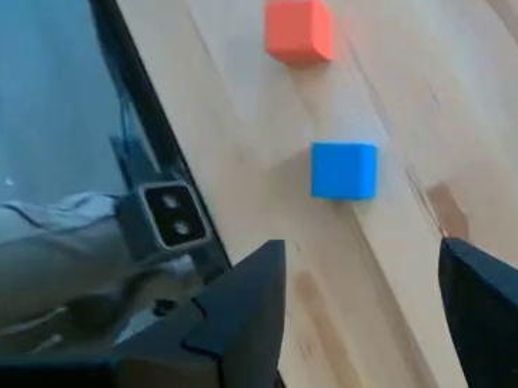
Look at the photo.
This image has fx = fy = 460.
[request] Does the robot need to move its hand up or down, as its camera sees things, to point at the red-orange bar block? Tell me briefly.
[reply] Direction: up.
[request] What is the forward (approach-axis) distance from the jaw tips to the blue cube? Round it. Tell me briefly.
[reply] Something like 14 centimeters.
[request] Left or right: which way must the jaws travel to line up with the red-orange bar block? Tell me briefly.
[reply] Left, I think.
